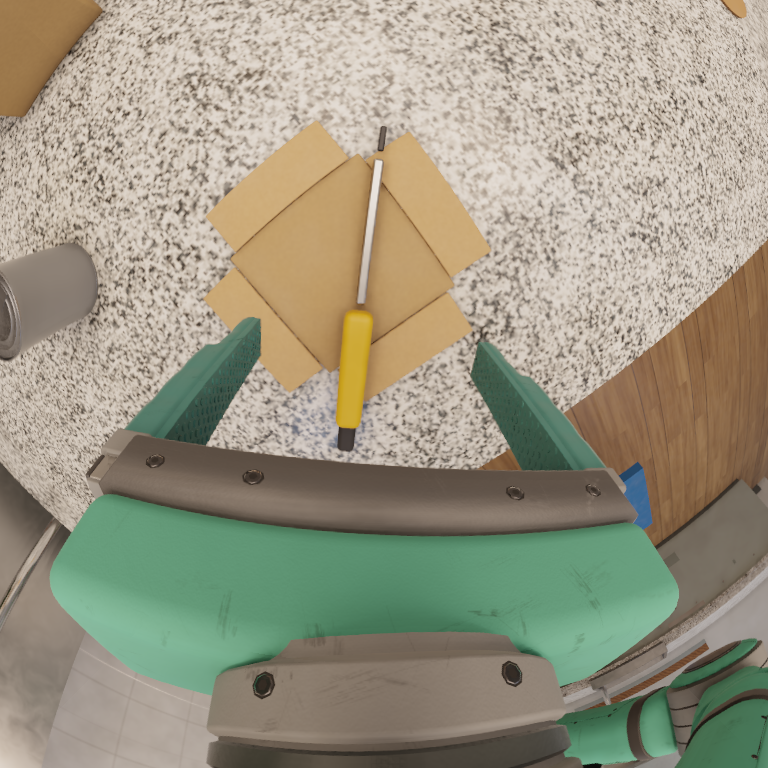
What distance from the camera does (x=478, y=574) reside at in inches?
2.15

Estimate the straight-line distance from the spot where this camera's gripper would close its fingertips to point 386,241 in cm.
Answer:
15.7

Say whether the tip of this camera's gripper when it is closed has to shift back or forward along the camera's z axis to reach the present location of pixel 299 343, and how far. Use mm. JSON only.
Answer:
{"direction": "forward", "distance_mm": 149}

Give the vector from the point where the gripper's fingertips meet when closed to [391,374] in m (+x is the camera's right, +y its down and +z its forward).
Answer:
(0.017, 0.011, 0.170)

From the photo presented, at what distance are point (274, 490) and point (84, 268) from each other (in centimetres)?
40.8

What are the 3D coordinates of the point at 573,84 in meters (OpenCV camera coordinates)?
(0.197, -0.311, 0.239)

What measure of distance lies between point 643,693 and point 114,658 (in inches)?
158.37

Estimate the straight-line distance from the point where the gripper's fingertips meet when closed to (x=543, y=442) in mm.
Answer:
116

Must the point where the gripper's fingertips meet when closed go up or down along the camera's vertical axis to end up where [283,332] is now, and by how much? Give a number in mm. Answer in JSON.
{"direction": "up", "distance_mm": 31}

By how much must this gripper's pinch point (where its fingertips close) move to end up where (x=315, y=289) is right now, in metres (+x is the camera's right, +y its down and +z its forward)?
(-0.058, -0.070, 0.127)

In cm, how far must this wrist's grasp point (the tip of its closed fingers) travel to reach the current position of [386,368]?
16.7

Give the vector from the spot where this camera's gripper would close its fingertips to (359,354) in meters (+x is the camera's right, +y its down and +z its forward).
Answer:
(-0.015, -0.007, 0.134)

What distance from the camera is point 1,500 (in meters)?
0.50

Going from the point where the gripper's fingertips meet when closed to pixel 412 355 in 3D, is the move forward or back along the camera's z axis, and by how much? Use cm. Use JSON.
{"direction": "forward", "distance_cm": 16.1}

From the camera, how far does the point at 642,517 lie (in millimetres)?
1231

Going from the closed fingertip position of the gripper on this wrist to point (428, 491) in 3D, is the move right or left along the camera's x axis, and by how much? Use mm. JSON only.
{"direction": "right", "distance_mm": 18}

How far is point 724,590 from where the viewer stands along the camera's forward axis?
1.56 meters

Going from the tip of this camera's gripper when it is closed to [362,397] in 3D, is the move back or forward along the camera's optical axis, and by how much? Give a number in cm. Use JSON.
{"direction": "forward", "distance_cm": 16.0}

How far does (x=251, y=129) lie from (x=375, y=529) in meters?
0.35

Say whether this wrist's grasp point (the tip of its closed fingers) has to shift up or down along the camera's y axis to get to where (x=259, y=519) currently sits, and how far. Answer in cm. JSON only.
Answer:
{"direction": "down", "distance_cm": 4.7}
